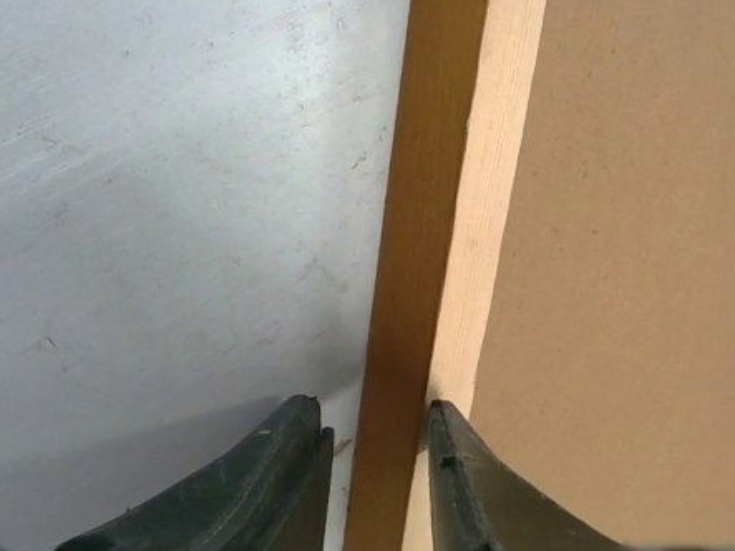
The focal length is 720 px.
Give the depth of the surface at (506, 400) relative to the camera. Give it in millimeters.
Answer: 183 mm.
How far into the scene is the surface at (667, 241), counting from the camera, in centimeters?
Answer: 21.1 cm.
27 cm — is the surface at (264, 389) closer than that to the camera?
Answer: Yes.
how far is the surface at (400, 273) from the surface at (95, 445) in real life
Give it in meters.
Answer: 0.066 m.
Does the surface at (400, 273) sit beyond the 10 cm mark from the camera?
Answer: Yes.
